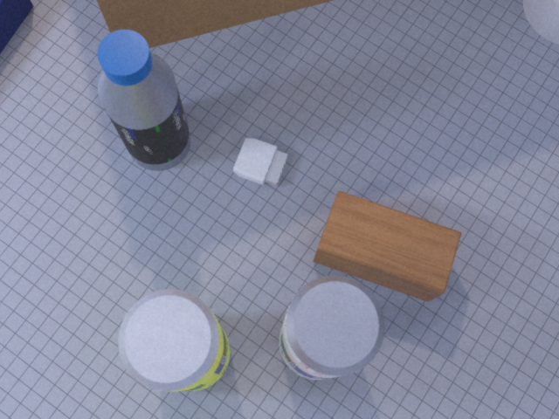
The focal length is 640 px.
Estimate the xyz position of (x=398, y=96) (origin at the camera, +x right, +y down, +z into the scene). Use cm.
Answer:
(9.7, -9.2, 52.3)

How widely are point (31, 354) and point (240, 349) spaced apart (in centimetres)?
15.0

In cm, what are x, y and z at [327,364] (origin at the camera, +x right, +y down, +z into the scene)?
(2.5, 8.0, 33.4)

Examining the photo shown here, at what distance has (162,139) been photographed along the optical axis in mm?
445

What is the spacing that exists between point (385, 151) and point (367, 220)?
0.088m

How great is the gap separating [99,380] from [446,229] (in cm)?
26.6

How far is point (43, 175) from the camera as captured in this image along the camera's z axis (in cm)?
49.7

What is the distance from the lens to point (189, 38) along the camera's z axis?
0.532m

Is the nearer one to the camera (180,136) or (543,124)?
(180,136)

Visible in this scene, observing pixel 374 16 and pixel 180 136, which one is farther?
pixel 374 16

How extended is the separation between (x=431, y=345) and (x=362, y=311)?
152 mm

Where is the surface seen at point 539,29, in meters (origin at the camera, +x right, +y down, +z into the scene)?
(0.216, -0.150, 0.539)

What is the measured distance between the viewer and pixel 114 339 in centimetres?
46.5

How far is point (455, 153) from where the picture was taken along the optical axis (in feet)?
1.678

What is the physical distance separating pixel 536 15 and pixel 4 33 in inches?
17.05

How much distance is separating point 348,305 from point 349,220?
0.111 m

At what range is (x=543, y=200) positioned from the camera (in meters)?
0.503

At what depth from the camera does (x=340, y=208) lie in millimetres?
446

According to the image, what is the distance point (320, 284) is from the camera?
345 mm

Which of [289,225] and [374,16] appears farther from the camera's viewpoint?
[374,16]

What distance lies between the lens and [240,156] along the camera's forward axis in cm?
49.4
